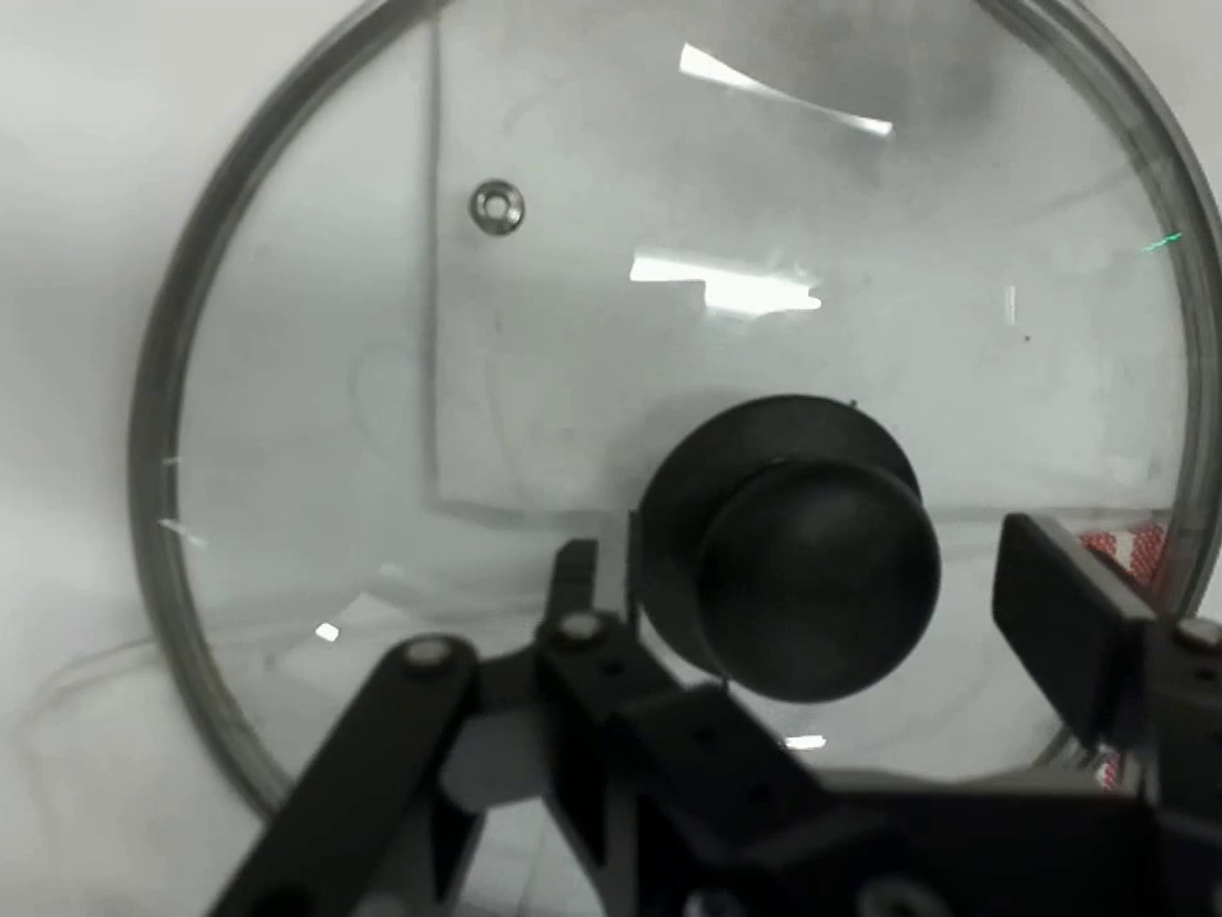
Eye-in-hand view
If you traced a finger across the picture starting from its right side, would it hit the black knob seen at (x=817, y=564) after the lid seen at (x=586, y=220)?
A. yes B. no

B.

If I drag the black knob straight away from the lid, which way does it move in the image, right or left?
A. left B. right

B.

